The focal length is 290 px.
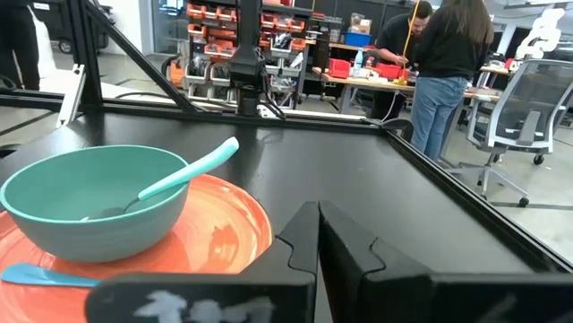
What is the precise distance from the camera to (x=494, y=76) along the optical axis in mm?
2906

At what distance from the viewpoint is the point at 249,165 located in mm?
499

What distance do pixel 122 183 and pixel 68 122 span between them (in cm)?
33.5

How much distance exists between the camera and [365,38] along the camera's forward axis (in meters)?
3.381

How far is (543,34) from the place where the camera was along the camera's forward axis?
2.469 meters

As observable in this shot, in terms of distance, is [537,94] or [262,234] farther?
[537,94]

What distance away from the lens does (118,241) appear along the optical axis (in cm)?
22.3

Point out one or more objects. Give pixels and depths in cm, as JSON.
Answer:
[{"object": "light blue fork", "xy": [44, 275], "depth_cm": 23.6}, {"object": "light green spoon", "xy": [188, 170], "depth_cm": 26.0}]

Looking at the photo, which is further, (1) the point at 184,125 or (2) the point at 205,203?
(1) the point at 184,125

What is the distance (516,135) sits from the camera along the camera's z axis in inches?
77.85

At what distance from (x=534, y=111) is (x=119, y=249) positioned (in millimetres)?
2540

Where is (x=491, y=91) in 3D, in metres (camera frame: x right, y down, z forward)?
(1.626, -0.554, 2.269)

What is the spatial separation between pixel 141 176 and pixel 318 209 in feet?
0.987

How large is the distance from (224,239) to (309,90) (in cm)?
333.2

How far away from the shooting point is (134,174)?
334mm

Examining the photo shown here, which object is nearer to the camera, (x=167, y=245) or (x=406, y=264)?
(x=406, y=264)

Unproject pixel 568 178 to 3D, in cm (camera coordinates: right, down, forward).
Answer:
(260.6, 16.2, 263.9)

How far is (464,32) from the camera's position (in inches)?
62.76
